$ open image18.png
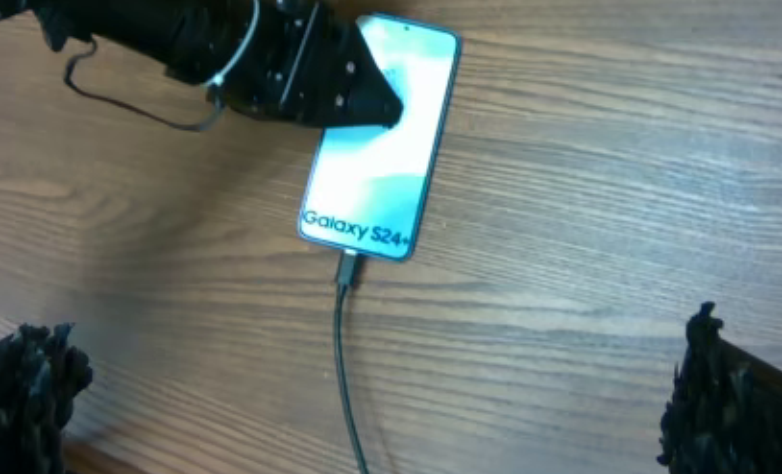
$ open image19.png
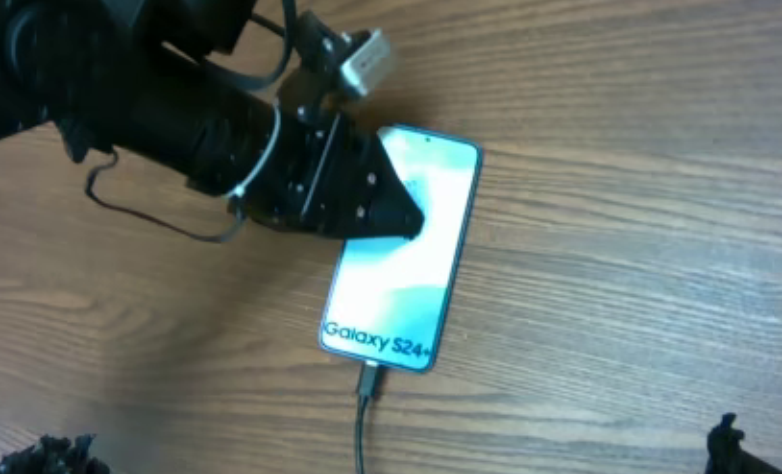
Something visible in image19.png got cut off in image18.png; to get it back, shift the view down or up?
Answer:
Up
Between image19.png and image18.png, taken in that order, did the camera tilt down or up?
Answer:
Down
